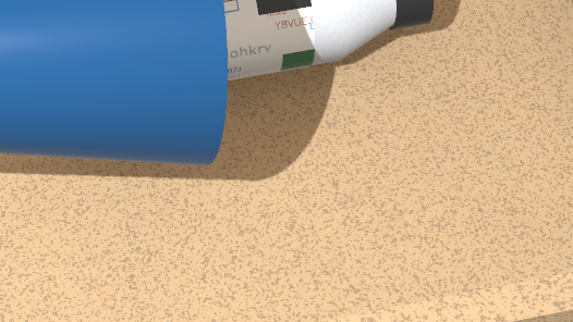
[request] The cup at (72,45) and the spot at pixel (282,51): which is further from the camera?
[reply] My answer is the spot at pixel (282,51).
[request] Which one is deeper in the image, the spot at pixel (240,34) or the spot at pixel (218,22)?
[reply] The more distant is the spot at pixel (240,34).
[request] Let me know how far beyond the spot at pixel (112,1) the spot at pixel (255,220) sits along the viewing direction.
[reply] My estimate is 7.1 cm.
